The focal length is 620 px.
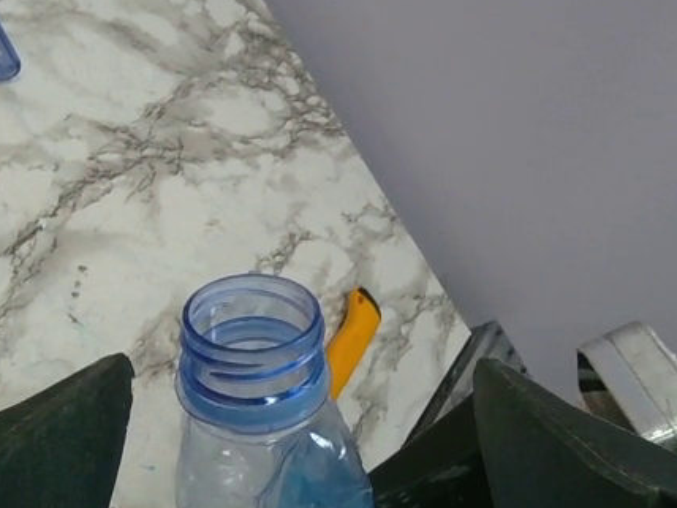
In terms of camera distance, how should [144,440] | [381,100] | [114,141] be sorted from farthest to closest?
[381,100] → [114,141] → [144,440]

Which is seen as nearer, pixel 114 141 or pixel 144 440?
pixel 144 440

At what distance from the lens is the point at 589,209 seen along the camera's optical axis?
646 millimetres

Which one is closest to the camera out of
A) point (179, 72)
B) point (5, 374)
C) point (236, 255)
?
point (5, 374)

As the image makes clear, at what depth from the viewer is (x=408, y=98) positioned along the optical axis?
0.687m

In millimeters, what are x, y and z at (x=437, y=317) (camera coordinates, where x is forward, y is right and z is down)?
(681, 108, 70)

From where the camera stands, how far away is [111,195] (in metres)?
0.437

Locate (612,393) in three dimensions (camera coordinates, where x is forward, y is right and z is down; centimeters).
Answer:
(18.5, 8.3, 4.2)

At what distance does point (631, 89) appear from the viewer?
586 millimetres

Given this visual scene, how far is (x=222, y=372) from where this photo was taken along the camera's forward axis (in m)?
0.126

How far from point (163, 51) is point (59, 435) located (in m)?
0.484

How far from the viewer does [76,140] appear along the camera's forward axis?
43.5 centimetres

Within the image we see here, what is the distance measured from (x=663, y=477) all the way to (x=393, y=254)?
0.591m

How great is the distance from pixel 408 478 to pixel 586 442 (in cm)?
15.7

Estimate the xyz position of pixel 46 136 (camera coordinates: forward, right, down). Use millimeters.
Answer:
(418, -197, -79)

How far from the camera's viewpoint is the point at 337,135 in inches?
26.77

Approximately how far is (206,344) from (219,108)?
1.519 ft

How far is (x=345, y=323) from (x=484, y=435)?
0.412 m

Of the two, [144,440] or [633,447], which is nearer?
[633,447]

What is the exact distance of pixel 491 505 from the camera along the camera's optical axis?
238 mm

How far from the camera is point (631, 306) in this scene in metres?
0.667

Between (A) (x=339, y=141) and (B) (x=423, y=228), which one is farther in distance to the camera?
(B) (x=423, y=228)

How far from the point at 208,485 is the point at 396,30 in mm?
603
